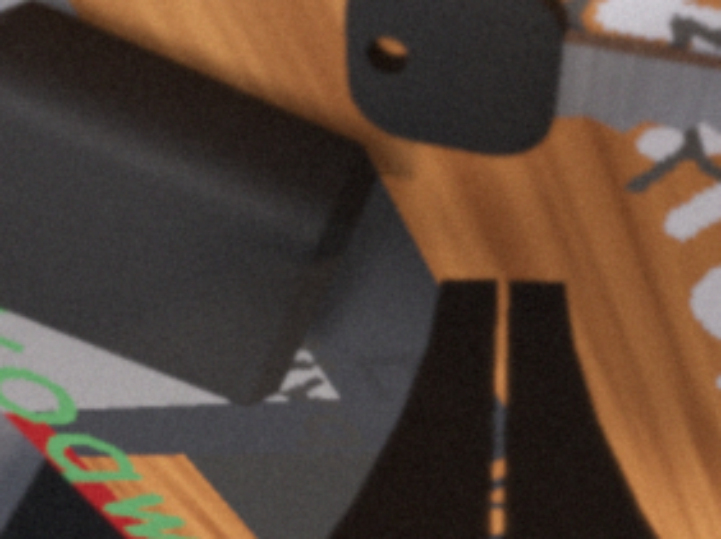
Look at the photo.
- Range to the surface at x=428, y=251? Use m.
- 0.115 m.
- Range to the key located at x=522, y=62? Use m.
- 0.088 m.
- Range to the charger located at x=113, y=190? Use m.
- 0.100 m.
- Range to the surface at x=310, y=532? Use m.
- 0.174 m.
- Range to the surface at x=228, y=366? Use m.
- 0.117 m.
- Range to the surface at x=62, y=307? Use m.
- 0.118 m.
